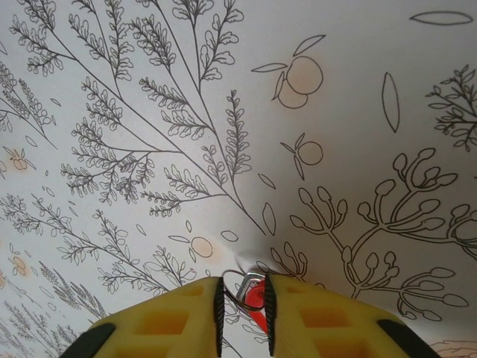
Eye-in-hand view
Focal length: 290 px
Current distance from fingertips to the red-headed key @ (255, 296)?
1.5 cm
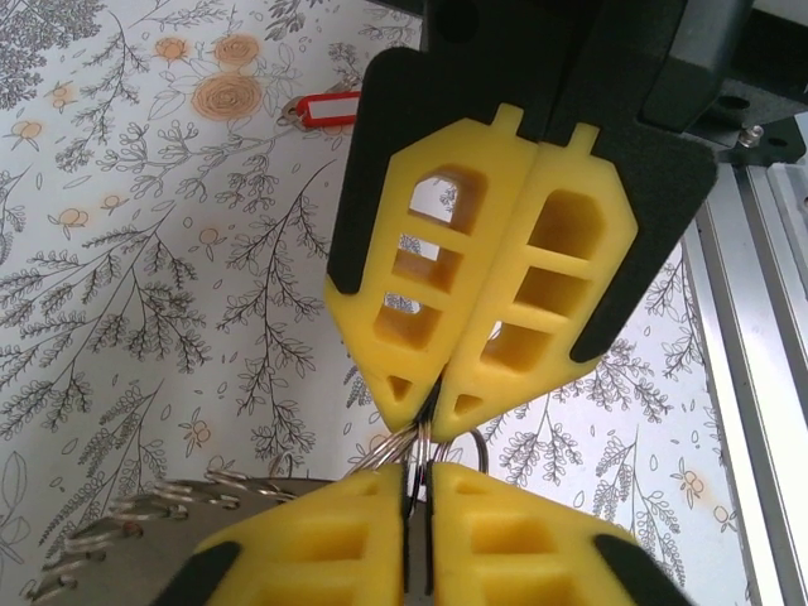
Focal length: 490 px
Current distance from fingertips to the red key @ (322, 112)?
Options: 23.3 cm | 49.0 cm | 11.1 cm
23.3 cm
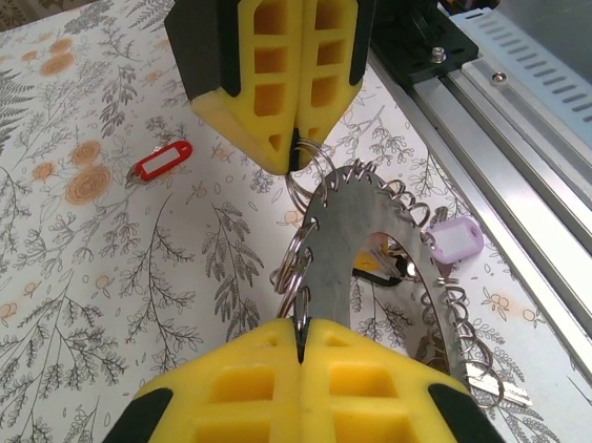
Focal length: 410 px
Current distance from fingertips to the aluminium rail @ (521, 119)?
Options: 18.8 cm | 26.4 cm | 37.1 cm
26.4 cm
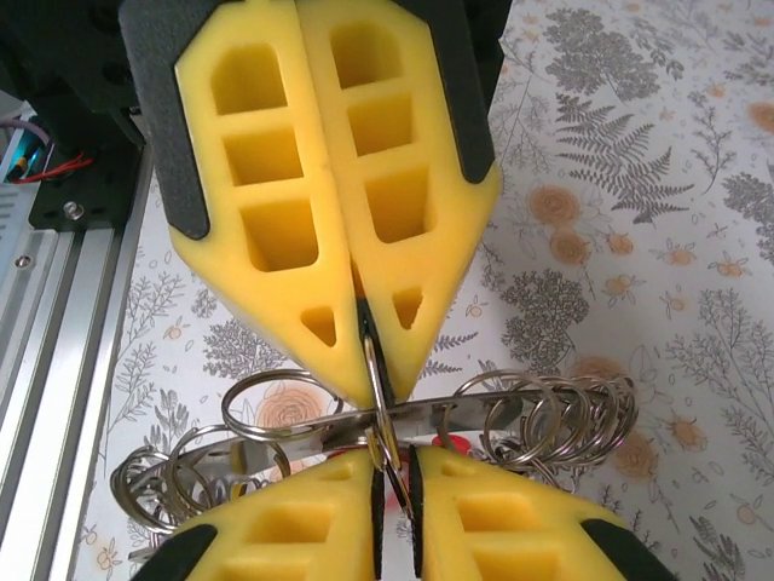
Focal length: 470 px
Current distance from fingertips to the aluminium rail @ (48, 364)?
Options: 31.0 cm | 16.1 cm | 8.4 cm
31.0 cm
